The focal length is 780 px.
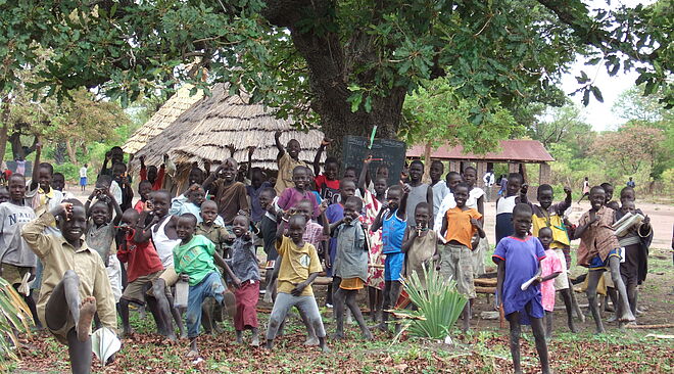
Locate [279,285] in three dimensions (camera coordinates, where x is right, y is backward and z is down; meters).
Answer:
(-0.52, -7.01, 0.89)

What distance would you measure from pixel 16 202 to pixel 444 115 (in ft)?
75.9

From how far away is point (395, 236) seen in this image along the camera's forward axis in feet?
25.8

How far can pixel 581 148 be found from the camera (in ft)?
226

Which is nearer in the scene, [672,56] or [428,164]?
[672,56]

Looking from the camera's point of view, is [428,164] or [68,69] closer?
[68,69]

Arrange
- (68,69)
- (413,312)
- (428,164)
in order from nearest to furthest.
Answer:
(413,312), (68,69), (428,164)

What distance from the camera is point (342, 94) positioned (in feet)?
34.1

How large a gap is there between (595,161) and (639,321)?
177 ft

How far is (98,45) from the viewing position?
8211 millimetres

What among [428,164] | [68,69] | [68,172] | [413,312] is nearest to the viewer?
[413,312]

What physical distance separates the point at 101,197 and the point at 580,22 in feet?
18.9

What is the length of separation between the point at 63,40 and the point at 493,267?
777cm

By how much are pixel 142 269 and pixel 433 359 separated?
114 inches

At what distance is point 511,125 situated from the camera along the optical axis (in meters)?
30.7

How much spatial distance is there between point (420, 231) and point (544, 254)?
5.04 feet

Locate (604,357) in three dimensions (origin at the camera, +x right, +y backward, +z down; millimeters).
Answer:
(2389, -6953, 1521)

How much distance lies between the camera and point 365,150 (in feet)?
33.7

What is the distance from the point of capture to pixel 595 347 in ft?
24.1

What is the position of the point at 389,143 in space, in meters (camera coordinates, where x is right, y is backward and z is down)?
(0.71, -10.48, -0.59)

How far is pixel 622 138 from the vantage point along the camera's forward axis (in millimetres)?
48594

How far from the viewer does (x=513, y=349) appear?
6219 millimetres
